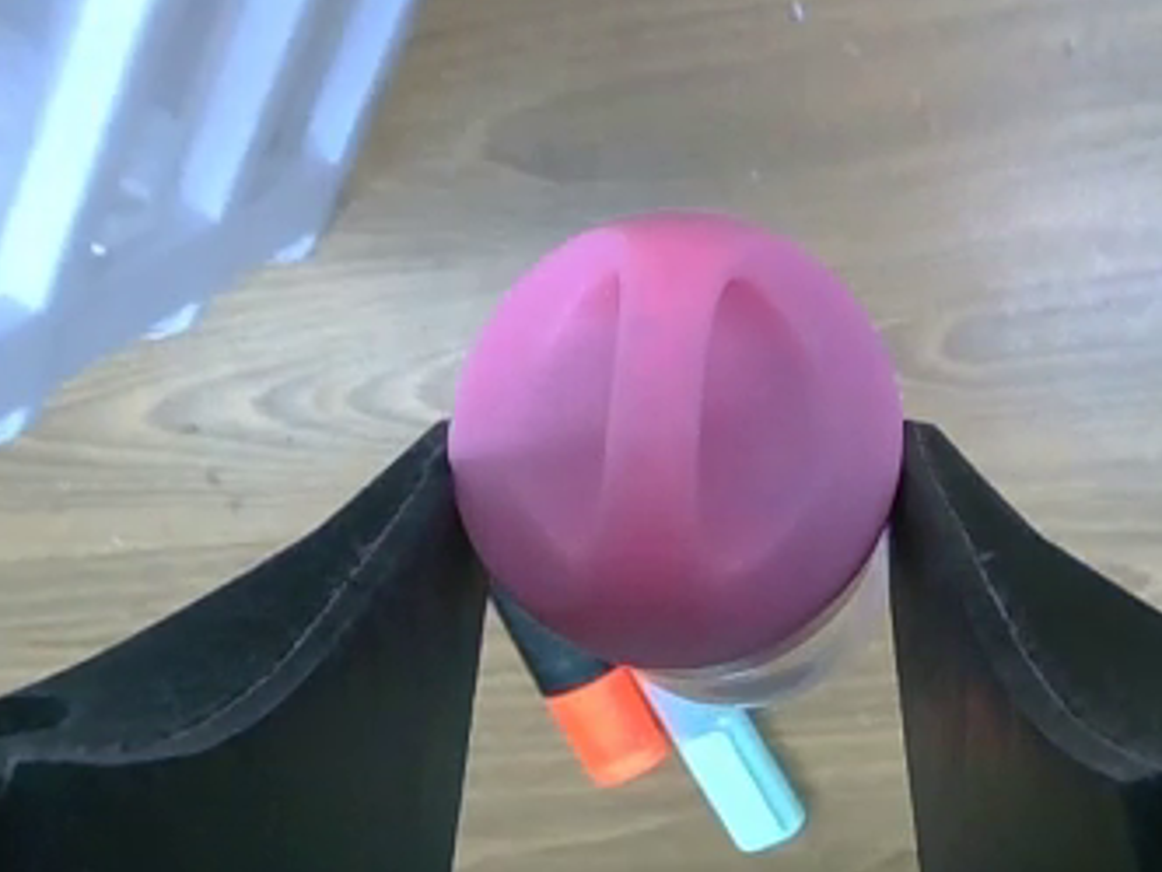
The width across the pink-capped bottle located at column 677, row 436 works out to 4.2cm.
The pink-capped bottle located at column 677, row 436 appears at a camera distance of 11.8cm.
